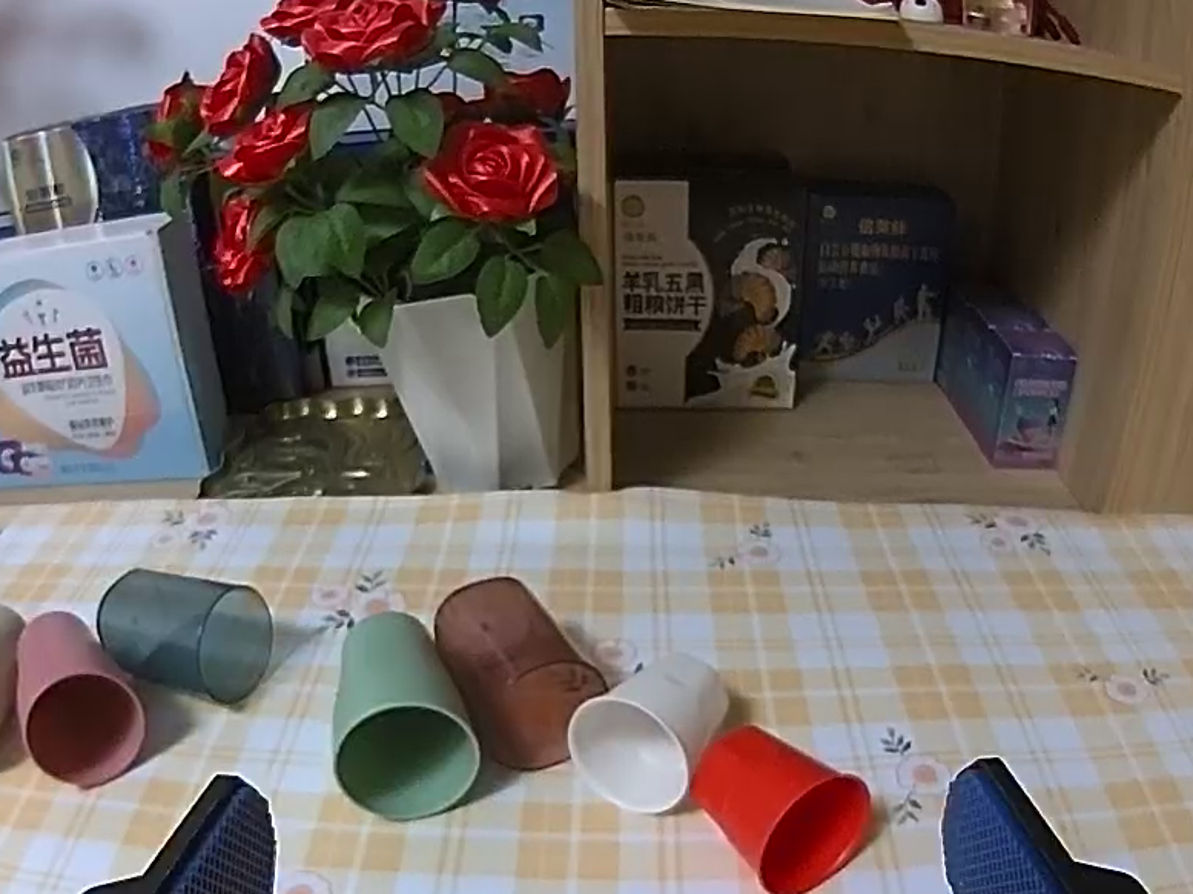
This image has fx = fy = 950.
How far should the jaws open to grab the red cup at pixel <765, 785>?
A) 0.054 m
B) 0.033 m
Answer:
A) 0.054 m
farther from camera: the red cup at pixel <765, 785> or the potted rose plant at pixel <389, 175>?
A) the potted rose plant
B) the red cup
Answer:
A) the potted rose plant
